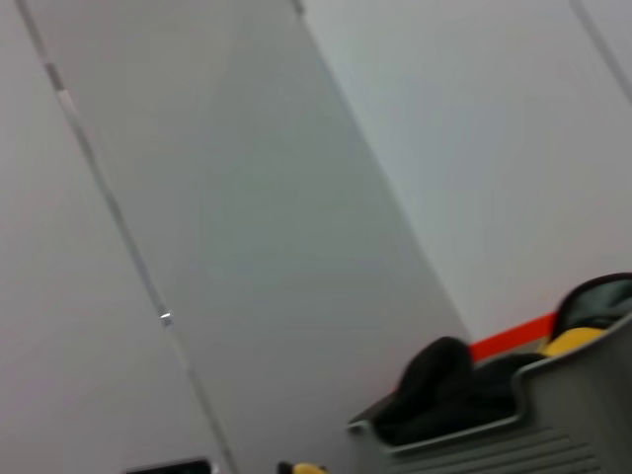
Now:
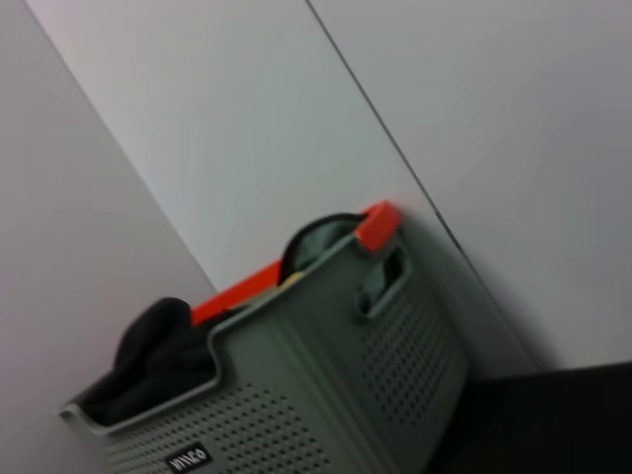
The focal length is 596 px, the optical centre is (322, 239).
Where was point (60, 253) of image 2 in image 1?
[342, 288]
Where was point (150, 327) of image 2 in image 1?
[434, 362]
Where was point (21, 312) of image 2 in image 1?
[309, 336]
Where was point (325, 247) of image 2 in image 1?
[609, 305]
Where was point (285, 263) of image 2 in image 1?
[560, 317]
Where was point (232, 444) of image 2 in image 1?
out of view
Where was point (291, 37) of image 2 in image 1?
[588, 102]
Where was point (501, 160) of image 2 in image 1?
out of view
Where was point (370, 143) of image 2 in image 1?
out of view
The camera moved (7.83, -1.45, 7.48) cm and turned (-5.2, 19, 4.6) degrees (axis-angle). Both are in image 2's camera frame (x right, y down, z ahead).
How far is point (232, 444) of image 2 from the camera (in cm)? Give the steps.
Match in image 1: out of view, so can't triangulate
Depth by eye ≈ 49.7 cm
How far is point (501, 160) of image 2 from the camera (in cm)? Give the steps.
Match in image 1: out of view, so can't triangulate
Depth by eye ≈ 54.4 cm
